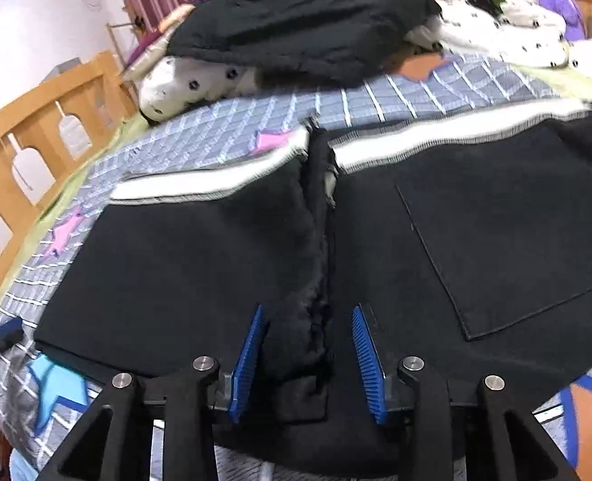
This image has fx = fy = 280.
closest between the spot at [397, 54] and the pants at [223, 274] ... The pants at [223, 274]
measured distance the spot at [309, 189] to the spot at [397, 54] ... 45.6 cm
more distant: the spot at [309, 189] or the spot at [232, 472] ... The spot at [309, 189]
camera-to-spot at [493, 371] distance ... 8.8 cm
